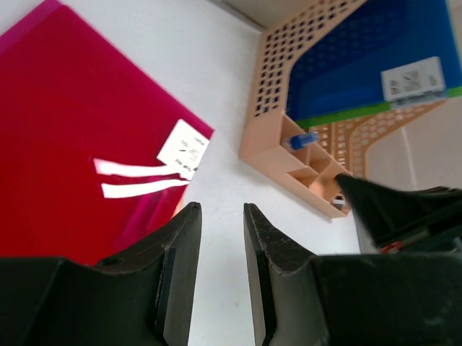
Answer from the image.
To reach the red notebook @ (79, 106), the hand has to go left.
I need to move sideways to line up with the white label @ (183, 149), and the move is 5.9cm left.
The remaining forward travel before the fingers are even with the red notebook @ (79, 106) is 17.2cm.
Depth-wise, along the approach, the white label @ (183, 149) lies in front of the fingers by 18.4cm.
